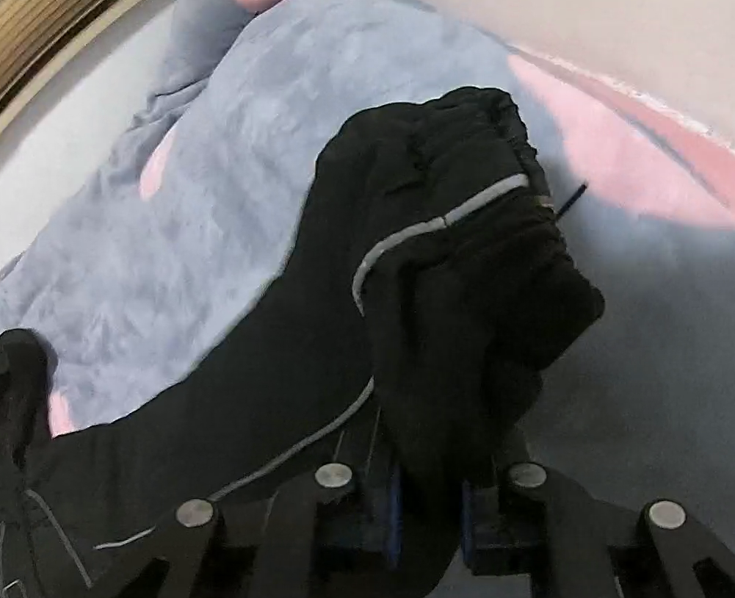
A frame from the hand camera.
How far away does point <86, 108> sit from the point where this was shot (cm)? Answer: 62.5 centimetres.
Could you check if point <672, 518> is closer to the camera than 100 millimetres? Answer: Yep.
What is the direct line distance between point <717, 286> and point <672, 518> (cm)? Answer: 12.6 centimetres.
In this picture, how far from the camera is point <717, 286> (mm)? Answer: 139 millimetres.
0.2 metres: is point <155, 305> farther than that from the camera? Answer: Yep.
